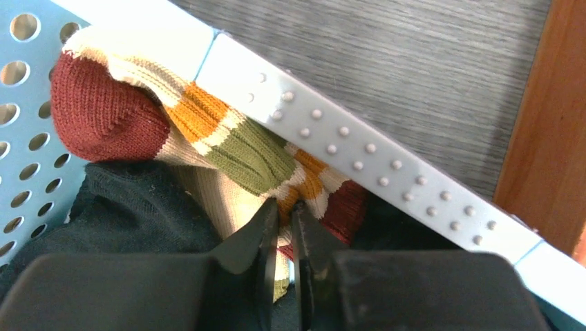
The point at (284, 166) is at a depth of 12.1 centimeters.
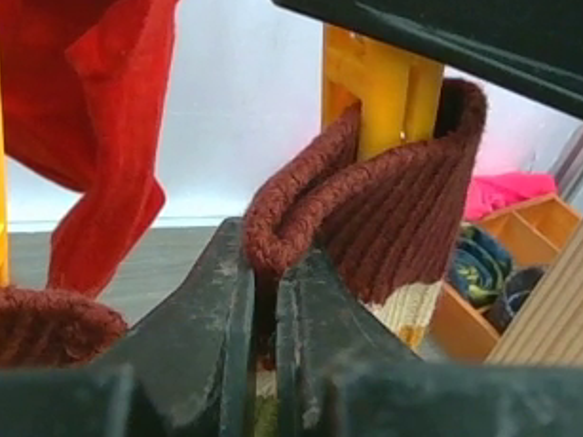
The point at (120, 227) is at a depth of 28.3 centimeters.
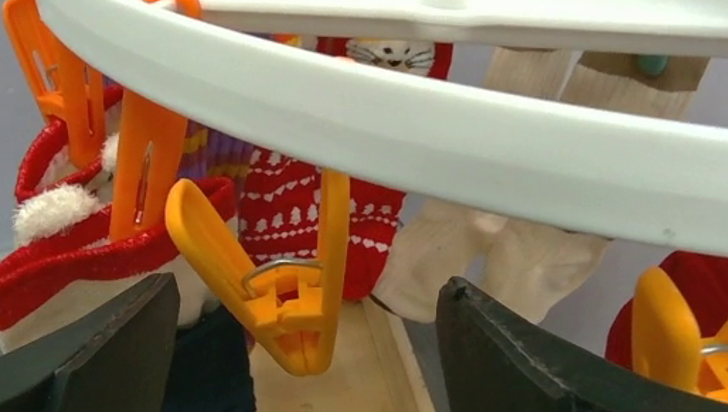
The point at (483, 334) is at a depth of 11.1 centimeters.
